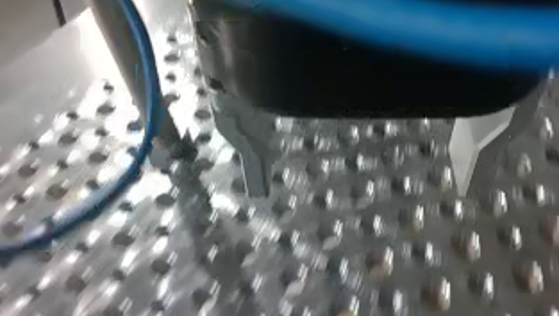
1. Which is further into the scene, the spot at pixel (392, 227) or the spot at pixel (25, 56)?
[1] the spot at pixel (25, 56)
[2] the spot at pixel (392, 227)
1
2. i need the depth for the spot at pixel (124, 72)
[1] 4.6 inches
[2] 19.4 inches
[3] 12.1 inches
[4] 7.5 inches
4
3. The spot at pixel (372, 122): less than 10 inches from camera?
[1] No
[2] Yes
2
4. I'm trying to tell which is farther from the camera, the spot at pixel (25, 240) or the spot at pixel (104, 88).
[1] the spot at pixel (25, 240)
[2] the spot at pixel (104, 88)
2
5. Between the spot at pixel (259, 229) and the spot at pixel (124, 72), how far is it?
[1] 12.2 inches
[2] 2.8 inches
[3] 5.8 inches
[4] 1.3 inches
2
